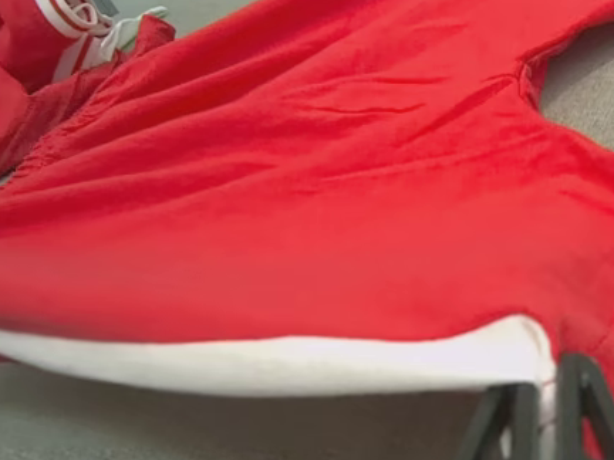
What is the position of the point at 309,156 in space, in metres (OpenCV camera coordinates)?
(0.002, -0.024, 0.247)

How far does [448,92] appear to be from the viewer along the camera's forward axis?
0.794 feet

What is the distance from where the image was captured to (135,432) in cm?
24.6

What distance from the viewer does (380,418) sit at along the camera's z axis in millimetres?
195

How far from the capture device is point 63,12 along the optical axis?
44.6 centimetres

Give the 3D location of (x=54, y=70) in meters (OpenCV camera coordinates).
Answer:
(-0.135, -0.088, 0.462)

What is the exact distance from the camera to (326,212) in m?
0.219

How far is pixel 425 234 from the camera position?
0.189 meters

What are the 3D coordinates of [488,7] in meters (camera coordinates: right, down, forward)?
(0.068, -0.086, 0.271)

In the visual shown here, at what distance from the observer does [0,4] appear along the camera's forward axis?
44.8cm

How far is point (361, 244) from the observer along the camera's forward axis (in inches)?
7.65

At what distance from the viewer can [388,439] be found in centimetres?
18.8
